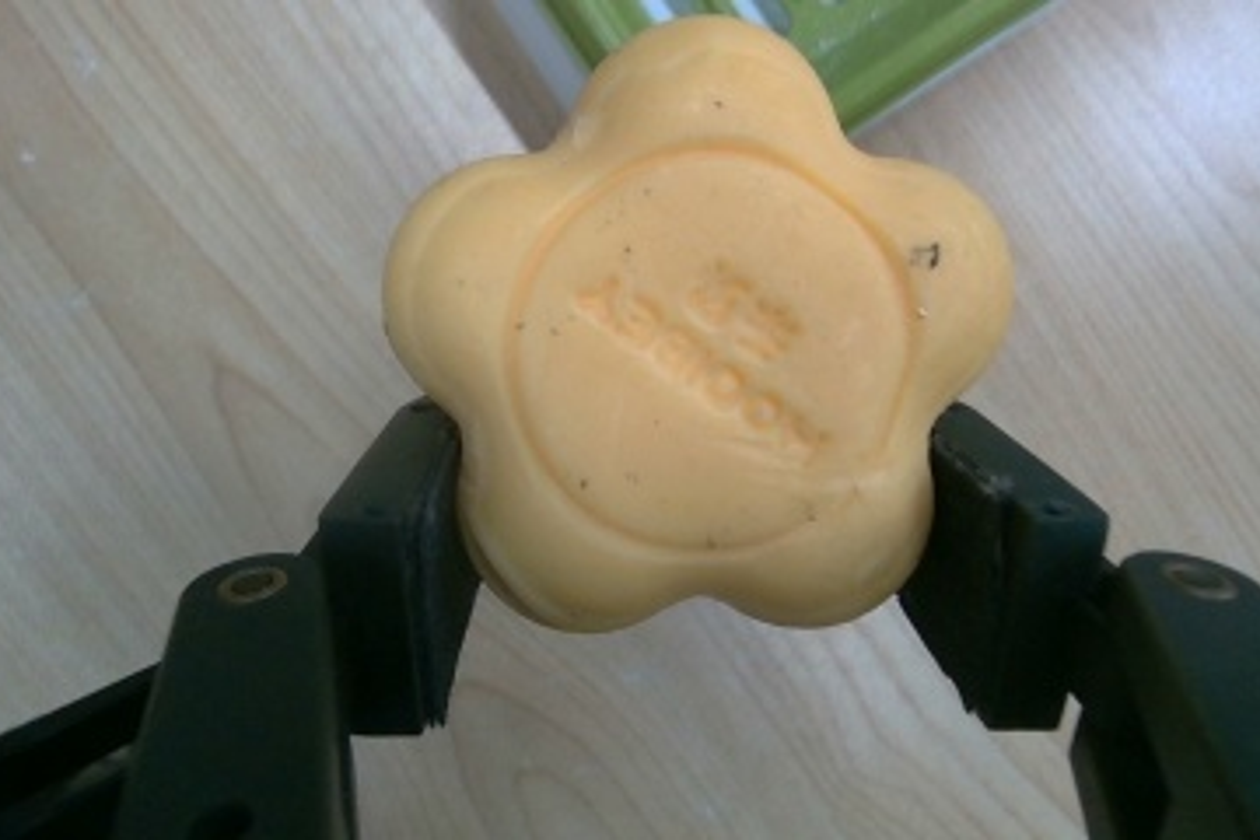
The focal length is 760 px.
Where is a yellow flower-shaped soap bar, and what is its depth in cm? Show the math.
Location: (701, 292)
Edge pixels: (554, 147), (884, 595)
Size in pixels = sqrt((884 - 554)^2 + (595 - 147)^2) = 556 px
True size: about 5.3 cm
Distance = focal length * true size / size in pixels = 760 * 5.3 / 556 = 7.2 cm
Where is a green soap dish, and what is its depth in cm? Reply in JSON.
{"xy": [880, 43], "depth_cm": 12.2}
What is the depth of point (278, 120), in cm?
14.8
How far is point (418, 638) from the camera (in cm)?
6.8
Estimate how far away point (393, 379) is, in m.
0.15
